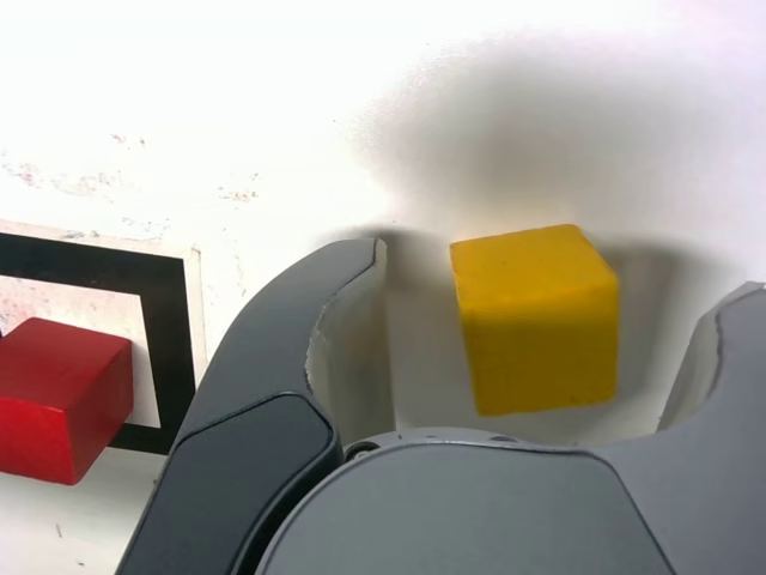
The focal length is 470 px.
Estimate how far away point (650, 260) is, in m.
0.153
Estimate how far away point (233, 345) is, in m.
0.087
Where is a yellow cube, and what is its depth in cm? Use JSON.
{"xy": [535, 314], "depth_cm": 12.1}
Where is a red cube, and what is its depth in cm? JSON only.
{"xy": [60, 395], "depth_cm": 15.7}
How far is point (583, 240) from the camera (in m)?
0.138
